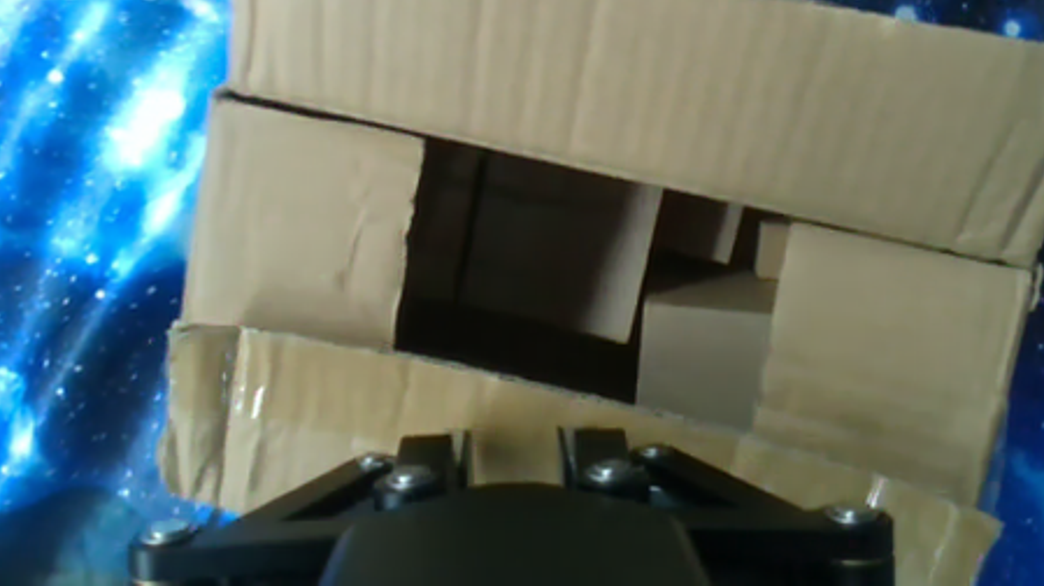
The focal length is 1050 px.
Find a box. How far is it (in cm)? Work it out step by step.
Pixel: (501, 96)
Edges: (203, 182), (1012, 348)
Span in the image = sqrt((1012 - 203)^2 + (348 - 182)^2) = 826 px
True span: about 20.5 cm
Distance = focal length * true span / span in the image = 1050 * 20.5 / 826 = 26.1 cm
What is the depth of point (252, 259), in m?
0.271
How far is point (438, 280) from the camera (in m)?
0.345
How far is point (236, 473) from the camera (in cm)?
26.5
